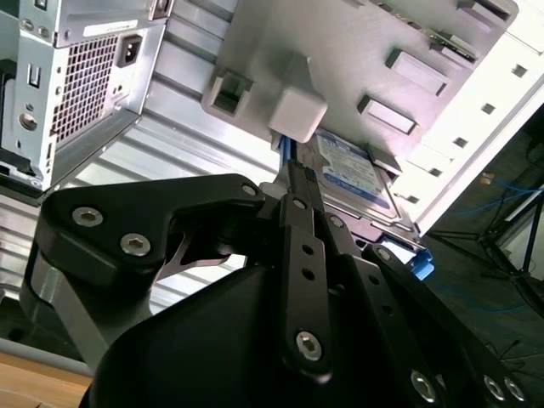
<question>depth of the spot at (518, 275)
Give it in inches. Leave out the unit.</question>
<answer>40.8</answer>
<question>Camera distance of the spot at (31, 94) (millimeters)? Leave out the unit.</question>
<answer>169</answer>
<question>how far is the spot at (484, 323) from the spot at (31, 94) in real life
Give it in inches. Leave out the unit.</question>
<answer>79.0</answer>
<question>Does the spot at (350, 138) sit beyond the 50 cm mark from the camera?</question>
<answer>No</answer>
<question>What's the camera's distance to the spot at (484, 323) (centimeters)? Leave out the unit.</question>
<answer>165.1</answer>
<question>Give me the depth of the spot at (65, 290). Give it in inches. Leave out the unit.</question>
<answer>2.9</answer>
